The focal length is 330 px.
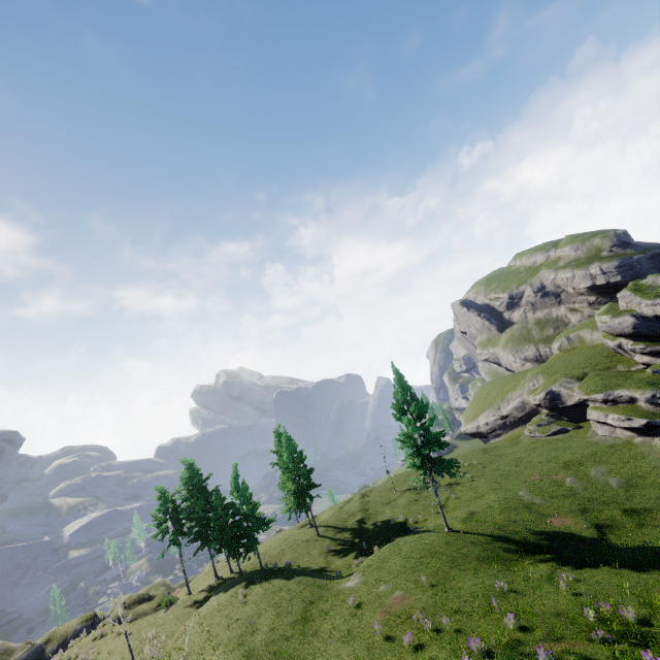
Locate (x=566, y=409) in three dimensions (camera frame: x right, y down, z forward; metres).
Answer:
(33.91, 11.45, 47.28)

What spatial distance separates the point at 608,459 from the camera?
33.9 m

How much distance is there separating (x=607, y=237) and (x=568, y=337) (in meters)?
22.8

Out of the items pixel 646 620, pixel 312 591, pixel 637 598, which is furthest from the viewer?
pixel 312 591

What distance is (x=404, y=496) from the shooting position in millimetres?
42844

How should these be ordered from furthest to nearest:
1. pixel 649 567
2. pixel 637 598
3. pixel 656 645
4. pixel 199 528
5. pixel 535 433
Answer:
1. pixel 535 433
2. pixel 199 528
3. pixel 649 567
4. pixel 637 598
5. pixel 656 645

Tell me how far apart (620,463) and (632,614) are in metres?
22.4

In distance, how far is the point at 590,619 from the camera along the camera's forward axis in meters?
16.2

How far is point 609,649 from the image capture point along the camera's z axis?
14.4 meters

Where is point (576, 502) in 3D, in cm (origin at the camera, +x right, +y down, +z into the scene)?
(2195, 1535, 2933)

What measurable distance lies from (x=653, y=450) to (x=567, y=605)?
24961 millimetres

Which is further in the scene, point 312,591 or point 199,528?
point 199,528

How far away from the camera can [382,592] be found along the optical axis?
2277cm

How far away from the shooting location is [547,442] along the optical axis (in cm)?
4253

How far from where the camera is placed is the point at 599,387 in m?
39.0

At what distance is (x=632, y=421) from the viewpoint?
3478cm

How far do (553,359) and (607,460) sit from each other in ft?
80.5

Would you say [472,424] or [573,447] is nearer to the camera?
[573,447]

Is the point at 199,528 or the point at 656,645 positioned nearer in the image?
the point at 656,645

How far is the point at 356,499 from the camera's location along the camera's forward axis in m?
48.0

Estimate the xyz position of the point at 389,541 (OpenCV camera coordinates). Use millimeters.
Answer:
(5952, 21272, 33125)

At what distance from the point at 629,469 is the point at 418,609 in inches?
1046

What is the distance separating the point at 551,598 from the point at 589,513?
13389 mm
